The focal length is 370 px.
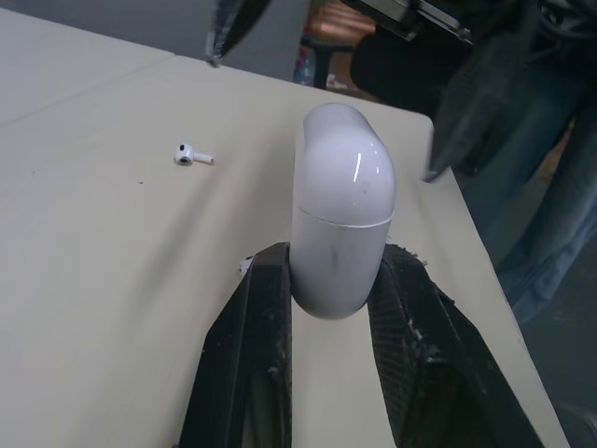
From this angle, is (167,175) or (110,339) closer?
(110,339)

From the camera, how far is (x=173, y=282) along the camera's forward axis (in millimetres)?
194

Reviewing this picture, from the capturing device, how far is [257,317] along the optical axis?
6.5 cm

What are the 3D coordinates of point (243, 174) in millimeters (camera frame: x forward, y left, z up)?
(297, 45, 40)

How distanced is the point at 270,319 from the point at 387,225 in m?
0.03

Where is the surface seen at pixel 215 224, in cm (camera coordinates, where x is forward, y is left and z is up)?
(23.9, 5.4, 0.0)

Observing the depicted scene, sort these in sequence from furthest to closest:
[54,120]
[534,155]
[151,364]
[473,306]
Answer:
[534,155], [54,120], [473,306], [151,364]

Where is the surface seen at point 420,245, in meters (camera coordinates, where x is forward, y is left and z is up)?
(0.267, -0.088, -0.015)

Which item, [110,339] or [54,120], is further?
[54,120]

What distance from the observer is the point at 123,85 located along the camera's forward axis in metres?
0.41

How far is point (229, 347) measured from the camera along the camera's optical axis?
0.06 m

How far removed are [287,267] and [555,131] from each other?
3.225ft

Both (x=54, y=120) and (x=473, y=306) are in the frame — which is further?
(x=54, y=120)

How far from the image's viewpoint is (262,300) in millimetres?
68

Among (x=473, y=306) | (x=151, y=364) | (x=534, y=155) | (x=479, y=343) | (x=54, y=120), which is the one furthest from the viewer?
(x=534, y=155)

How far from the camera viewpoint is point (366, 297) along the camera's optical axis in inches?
3.10

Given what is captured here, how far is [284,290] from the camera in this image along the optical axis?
0.230 ft

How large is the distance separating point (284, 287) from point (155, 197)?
0.20 meters

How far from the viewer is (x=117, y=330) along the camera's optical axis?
0.17 meters

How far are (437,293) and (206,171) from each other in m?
0.25

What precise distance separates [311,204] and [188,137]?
11.30 inches

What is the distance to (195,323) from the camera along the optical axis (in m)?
0.18

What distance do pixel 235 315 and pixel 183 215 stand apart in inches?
7.35
